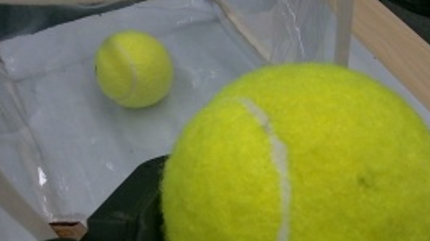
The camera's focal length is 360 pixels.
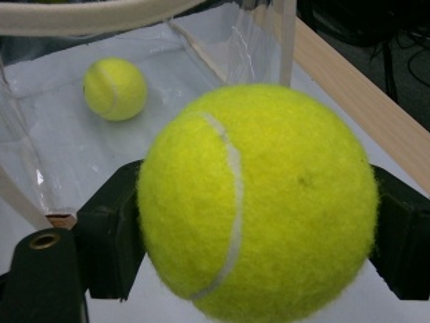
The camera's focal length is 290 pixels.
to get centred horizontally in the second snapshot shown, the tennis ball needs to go right.
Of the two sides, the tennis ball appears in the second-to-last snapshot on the left.
